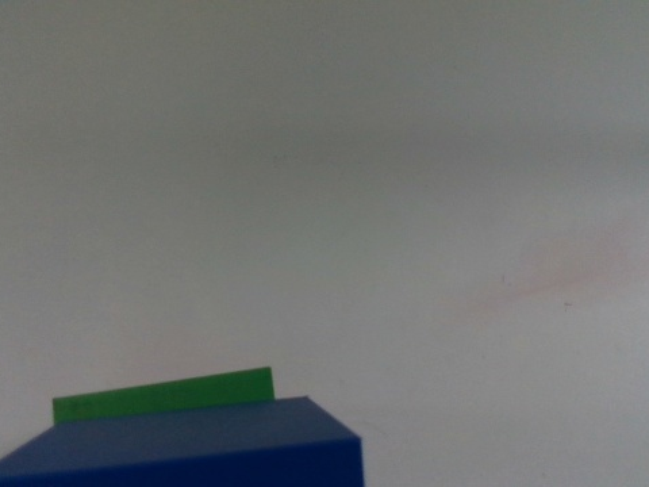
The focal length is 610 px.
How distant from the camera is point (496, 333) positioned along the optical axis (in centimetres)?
24.0

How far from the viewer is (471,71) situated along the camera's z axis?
0.826 ft

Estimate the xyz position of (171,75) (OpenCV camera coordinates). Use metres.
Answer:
(-0.062, -0.069, 0.249)

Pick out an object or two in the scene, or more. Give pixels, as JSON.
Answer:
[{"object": "blue cube", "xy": [187, 447]}]

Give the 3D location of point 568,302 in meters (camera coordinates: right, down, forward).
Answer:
(0.095, 0.023, 0.242)

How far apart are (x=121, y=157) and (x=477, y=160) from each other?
143 millimetres

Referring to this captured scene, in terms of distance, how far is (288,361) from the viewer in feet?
0.776

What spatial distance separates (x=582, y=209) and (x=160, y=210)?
6.59 inches

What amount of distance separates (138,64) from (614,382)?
0.227 metres

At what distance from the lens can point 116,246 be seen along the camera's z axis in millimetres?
239

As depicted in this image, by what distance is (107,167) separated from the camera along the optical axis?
0.243m

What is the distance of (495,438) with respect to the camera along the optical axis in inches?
9.32

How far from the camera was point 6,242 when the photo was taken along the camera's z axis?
23.8cm

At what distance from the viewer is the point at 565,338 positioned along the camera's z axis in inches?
9.47

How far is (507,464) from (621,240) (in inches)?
3.87
